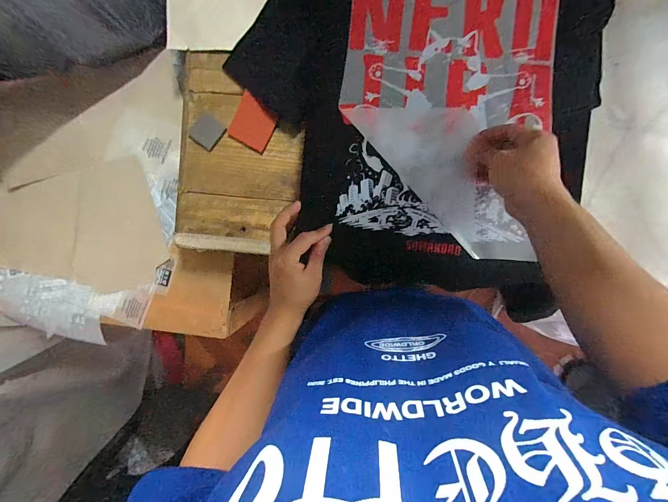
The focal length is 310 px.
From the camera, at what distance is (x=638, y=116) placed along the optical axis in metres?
0.53

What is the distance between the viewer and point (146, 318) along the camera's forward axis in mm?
699

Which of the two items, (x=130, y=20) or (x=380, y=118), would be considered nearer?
(x=380, y=118)

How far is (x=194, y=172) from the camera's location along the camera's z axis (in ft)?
1.94

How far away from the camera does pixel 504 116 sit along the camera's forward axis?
1.394 ft

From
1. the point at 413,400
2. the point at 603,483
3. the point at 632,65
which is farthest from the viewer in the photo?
the point at 632,65

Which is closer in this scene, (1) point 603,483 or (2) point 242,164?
(1) point 603,483

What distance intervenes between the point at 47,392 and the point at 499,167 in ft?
4.22

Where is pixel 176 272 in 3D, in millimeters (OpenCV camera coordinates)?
(-351, 47, 690)

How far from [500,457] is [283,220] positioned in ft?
1.12

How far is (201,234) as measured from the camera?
598 millimetres

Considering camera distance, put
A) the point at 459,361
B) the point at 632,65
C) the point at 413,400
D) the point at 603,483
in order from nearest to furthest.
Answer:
the point at 603,483
the point at 413,400
the point at 459,361
the point at 632,65

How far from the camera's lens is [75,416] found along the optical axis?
1.04 meters

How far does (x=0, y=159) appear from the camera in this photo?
724 millimetres

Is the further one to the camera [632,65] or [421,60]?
[632,65]

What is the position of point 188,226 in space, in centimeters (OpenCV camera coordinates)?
(-28.0, -4.8, 59.7)

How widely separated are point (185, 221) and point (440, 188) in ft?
1.53

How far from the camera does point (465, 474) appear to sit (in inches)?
6.63

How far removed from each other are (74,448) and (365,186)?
52.11 inches

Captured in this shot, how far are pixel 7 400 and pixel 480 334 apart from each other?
1.13 m

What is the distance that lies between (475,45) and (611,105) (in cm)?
30.7

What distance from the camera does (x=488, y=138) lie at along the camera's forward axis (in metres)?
0.39

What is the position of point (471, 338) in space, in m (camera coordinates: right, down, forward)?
(0.128, 0.081, 0.289)
